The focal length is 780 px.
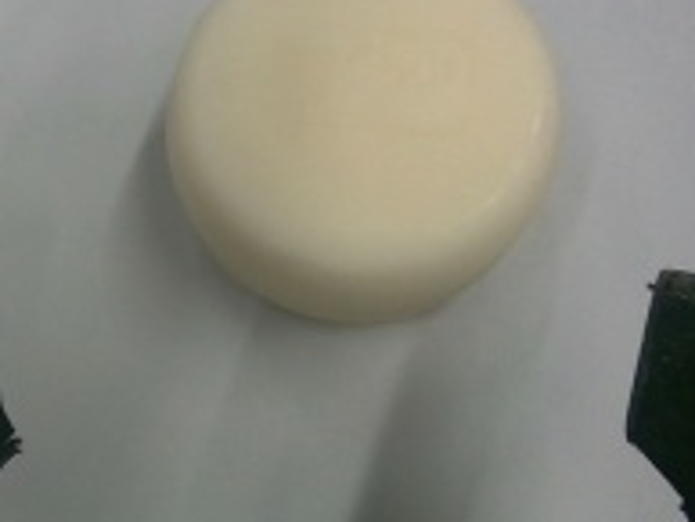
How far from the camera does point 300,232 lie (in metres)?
0.12

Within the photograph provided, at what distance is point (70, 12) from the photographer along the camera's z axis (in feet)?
0.58

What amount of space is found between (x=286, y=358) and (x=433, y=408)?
30 mm

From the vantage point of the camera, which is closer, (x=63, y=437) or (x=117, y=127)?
(x=63, y=437)

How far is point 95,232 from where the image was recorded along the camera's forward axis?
16.1cm

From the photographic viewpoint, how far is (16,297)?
0.512 ft

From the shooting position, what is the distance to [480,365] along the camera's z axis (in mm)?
157

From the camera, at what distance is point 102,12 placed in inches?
7.03

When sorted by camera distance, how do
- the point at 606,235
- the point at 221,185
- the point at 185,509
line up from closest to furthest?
the point at 221,185, the point at 185,509, the point at 606,235

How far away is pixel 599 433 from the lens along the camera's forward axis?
154 millimetres

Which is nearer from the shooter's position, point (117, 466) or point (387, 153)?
point (387, 153)

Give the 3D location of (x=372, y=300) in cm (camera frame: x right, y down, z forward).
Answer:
(0.4, 0.7, 12.9)

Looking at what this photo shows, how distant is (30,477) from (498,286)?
10.1 cm

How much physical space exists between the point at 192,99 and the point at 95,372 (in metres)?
0.06

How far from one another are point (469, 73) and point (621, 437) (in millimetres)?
75

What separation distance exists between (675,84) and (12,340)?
0.15m

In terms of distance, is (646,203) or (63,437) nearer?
(63,437)

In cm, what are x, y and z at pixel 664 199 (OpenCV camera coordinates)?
(6.4, -1.2, 17.0)

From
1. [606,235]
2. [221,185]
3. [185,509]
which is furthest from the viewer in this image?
[606,235]

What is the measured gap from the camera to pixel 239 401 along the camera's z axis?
0.15 m

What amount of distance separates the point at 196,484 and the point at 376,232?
0.207 feet

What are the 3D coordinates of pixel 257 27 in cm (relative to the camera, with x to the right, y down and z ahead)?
(-1.6, -4.0, 13.4)

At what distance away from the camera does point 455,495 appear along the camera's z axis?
0.15 meters
